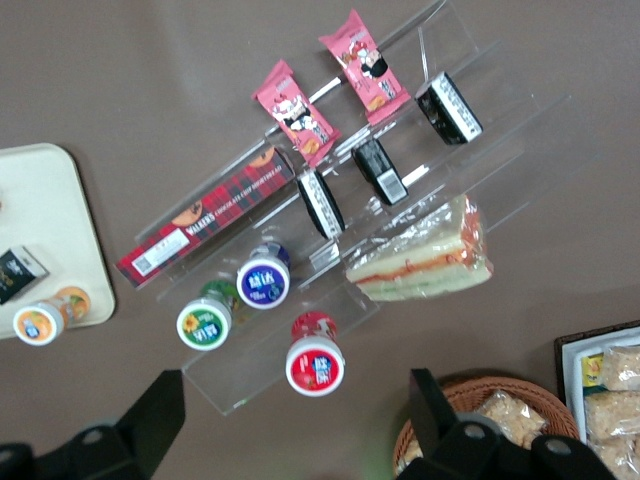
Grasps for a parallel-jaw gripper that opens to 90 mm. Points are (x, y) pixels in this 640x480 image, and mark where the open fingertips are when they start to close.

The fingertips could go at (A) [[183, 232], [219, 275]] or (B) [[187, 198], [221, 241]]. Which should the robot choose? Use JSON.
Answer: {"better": "B", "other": "finger_hits_object"}

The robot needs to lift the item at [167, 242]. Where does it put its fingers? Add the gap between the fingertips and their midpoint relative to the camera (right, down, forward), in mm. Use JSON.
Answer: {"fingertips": [[193, 195], [225, 237]], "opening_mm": 64, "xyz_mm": [-141, -30, 473]}

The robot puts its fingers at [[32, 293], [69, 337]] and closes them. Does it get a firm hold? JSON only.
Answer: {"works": true}

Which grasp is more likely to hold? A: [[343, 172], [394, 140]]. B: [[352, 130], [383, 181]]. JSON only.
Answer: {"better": "A", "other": "finger_hits_object"}

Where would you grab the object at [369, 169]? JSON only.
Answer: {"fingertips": [[358, 182], [397, 159]]}

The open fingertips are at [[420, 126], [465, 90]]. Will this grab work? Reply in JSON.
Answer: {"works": true}

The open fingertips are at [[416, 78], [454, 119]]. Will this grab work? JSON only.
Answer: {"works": false, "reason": "finger_hits_object"}

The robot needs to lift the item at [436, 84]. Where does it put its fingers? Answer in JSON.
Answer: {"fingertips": [[408, 118], [480, 105]]}

